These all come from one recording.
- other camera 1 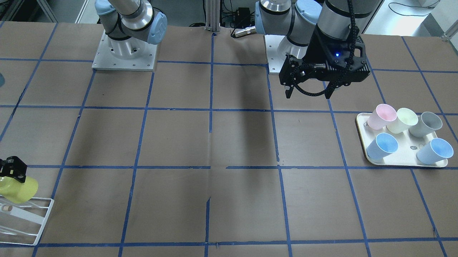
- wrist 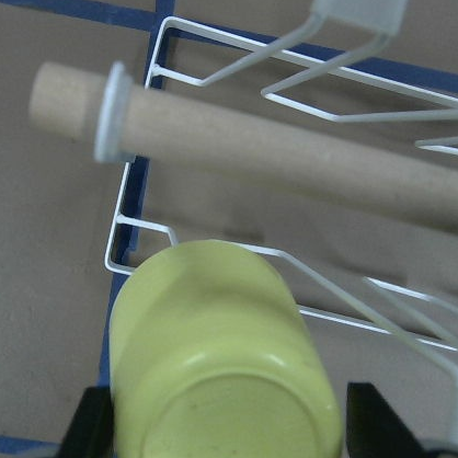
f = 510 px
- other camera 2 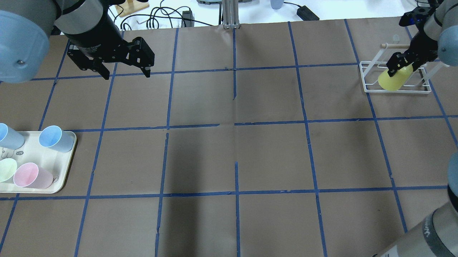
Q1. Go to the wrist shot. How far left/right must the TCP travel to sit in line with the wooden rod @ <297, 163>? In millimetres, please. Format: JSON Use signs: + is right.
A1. {"right_mm": 10}

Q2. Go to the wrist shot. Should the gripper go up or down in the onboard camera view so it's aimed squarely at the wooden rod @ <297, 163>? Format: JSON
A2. {"estimate": "up"}

